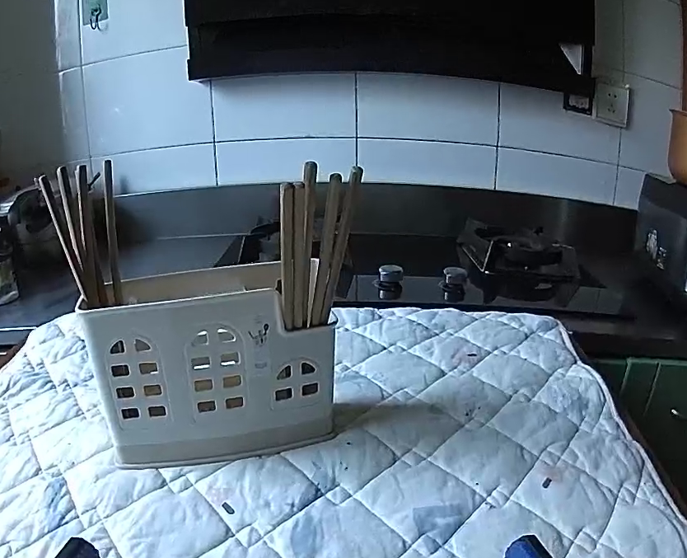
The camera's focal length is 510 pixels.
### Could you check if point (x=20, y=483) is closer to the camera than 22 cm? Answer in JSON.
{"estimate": false}

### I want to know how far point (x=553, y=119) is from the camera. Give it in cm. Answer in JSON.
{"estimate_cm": 113.7}

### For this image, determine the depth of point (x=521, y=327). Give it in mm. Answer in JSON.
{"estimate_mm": 658}

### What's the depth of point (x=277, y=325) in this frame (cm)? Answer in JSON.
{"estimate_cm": 37.6}

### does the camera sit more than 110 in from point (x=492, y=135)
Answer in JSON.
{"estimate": false}

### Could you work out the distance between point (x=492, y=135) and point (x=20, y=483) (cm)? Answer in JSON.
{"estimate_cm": 115.4}

